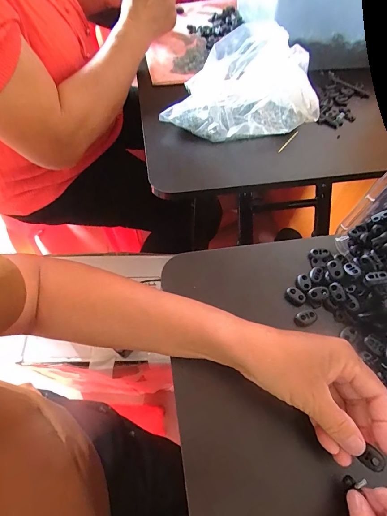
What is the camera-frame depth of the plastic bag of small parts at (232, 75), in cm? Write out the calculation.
Edges: (160, 113), (319, 113)
Actual size parallel to the image plane ≈ 23.8 cm
Apparent size = 319 - 160 = 159 px
Focal length ≈ 310 px
Depth = focal length × actual size / apparent size = 310 × 23.8 / 159 = 46.4 cm
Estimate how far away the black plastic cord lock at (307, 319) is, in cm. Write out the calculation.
Edges: (293, 318), (317, 318)
Actual size parallel to the image plane ≈ 2.5 cm
Apparent size = 317 - 293 = 24 px
Depth = focal length × actual size / apparent size = 310 × 2.5 / 24 = 32.3 cm
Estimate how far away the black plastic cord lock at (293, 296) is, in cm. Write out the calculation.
Edges: (286, 289), (304, 304)
Actual size parallel to the image plane ≈ 2.5 cm
Apparent size = √((304 - 286)² + (304 - 289)²) = 23 px
Depth = focal length × actual size / apparent size = 310 × 2.5 / 23 = 33.7 cm
